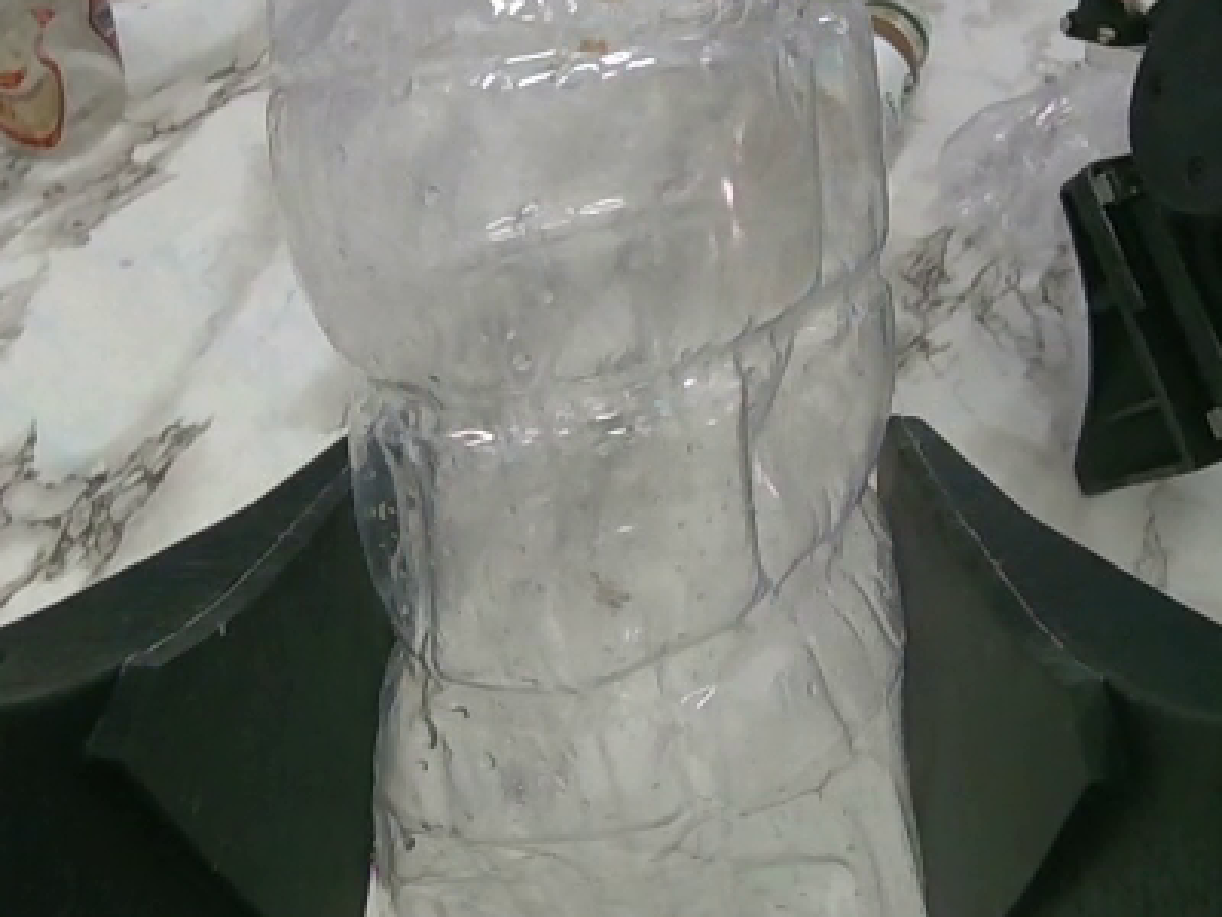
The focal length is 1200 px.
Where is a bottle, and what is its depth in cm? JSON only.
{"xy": [578, 96], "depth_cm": 10.7}
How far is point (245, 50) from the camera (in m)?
0.54
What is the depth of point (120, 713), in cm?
6.8
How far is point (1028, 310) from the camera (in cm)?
49.9
